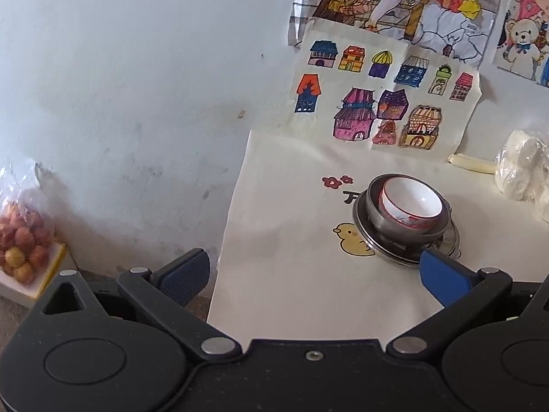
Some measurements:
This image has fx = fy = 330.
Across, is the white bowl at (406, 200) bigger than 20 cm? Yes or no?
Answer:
No.
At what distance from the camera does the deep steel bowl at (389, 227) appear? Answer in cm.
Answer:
Around 39.9 cm.
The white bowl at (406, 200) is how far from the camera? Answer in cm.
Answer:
Around 41.9 cm.
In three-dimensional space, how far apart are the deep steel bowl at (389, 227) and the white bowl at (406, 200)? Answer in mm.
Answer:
Around 47 mm.
